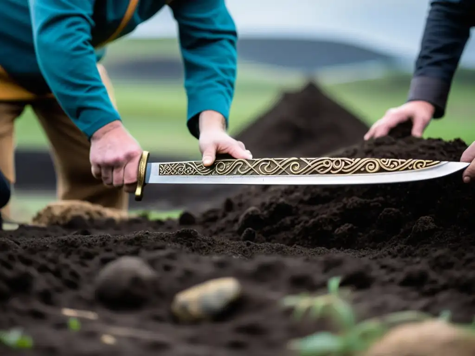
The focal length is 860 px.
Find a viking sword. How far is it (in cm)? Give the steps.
Position in the image: (294, 172)
Endpoints: (137, 177), (467, 165)
Size in pixels = sqrt((467 - 137)**2 + (177 - 165)**2) = 330 px
Real size ~ 52.1 cm
Distance = focal length * real size / size in pixels = 860 * 52.1 / 330 = 135.8 cm
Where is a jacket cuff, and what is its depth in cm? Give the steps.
Position in the image: (430, 93)
Endpoints: (411, 80), (446, 104)
Size in pixels = sqrt((446 - 411)**2 + (104 - 80)**2) = 42 px
Real size ~ 8.9 cm
Distance = focal length * real size / size in pixels = 860 * 8.9 / 42 = 182.2 cm
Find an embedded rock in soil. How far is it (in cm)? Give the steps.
Position in the image: (206, 299)
Endpoints: (173, 312), (241, 287)
Size in pixels = sqrt((241 - 173)**2 + (312 - 287)**2) = 72 px
Real size ~ 8.5 cm
Distance = focal length * real size / size in pixels = 860 * 8.5 / 72 = 101.5 cm
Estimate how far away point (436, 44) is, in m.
1.811
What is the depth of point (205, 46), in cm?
183.5
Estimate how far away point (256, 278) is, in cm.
107.7
